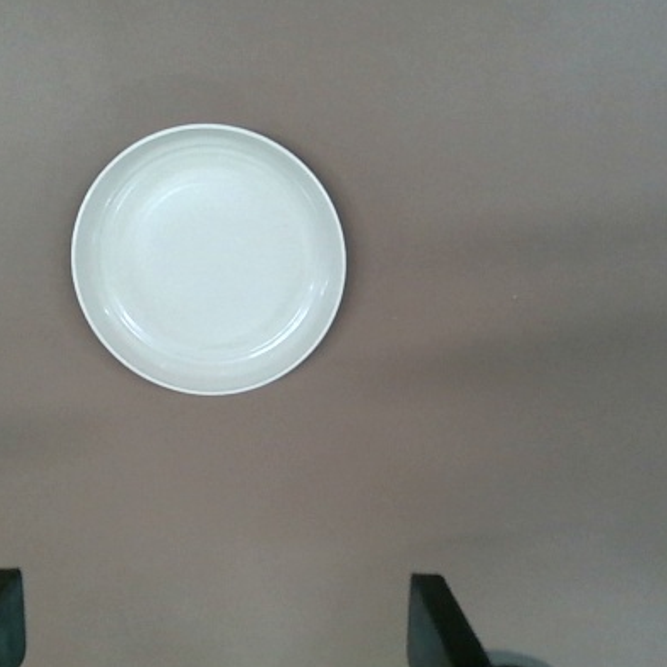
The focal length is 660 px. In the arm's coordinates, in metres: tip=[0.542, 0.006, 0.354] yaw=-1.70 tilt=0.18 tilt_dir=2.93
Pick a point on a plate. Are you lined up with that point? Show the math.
Plate: pixel (211, 240)
Going straight down, the gripper lands at: (252, 291)
Error right in the picture ≈ -0.030 m
Error up in the picture ≈ 0.039 m
Picture right, in the arm's axes = (cos(yaw), sin(yaw)) = (cos(-1.70), sin(-1.70)) = (-0.129, -0.992)
Picture up, in the arm's axes = (-sin(yaw), cos(yaw)) = (0.992, -0.129)
Move = error right * picture right + error up * picture up = -0.030 * (-0.129, -0.992) + 0.039 * (0.992, -0.129) = (0.043, 0.025) m
New position = tip + move = (0.542, 0.006) + (0.043, 0.025) = (0.585, 0.031) m
Distance to move = sqrt(0.043^2 + 0.025^2) = 0.050 m
Lined up (within 0.02 m)? 0.050 >= 0.02, so no
